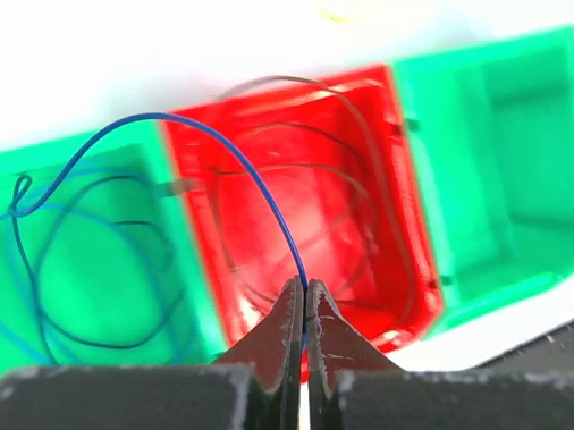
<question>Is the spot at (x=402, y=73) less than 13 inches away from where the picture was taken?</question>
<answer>yes</answer>
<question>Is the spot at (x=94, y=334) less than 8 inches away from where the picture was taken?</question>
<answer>no</answer>
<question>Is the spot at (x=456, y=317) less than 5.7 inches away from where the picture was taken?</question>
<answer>no</answer>
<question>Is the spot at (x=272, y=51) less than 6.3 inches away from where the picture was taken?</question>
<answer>no</answer>
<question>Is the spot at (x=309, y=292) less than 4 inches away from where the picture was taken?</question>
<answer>no</answer>
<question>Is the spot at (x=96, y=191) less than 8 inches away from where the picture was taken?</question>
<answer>no</answer>
